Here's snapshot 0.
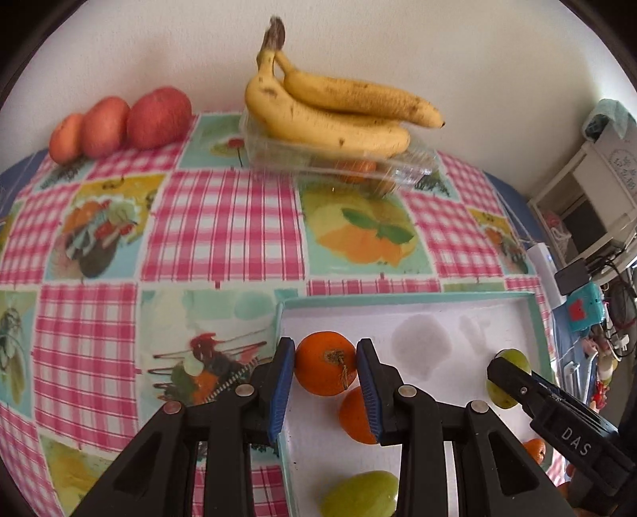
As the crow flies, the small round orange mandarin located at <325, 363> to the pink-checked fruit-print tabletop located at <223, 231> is 12 centimeters.
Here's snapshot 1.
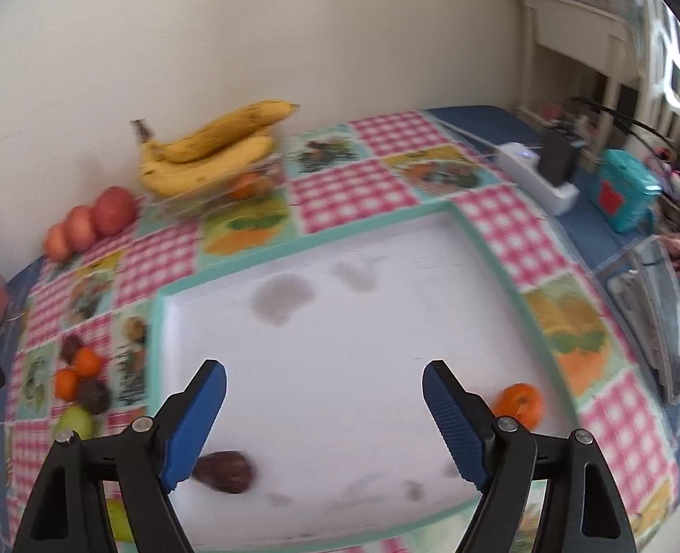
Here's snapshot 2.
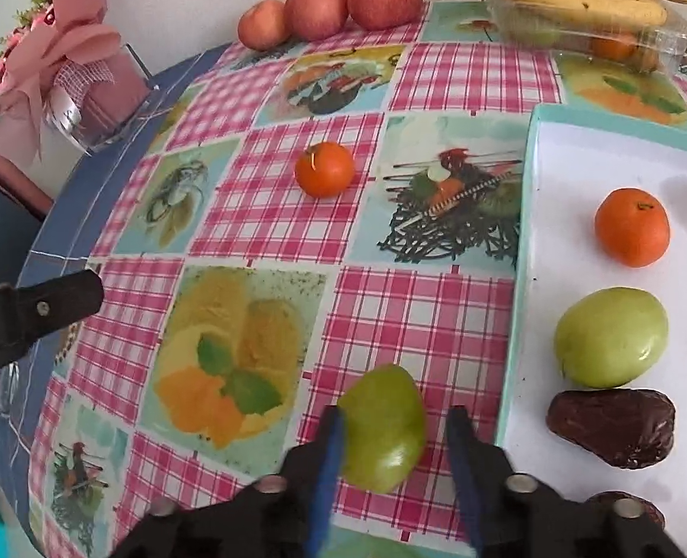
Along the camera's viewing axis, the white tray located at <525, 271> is 14 centimeters out.
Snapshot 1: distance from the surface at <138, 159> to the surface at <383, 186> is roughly 40 centimeters
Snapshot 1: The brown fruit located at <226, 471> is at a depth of 14 centimeters.
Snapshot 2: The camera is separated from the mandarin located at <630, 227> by 12 centimeters.
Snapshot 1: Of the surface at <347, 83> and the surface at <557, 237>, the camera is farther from the surface at <347, 83>.
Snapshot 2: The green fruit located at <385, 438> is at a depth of 11 centimeters.
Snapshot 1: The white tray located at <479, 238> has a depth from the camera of 24 centimeters.
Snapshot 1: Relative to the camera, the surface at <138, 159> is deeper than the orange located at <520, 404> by 23 centimeters.
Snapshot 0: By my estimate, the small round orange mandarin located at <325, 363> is 11 centimeters from the camera.
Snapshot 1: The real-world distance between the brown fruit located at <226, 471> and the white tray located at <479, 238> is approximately 26 centimeters.
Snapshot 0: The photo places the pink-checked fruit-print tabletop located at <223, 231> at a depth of 17 centimeters.
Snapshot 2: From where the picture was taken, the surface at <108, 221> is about 33 centimeters away.
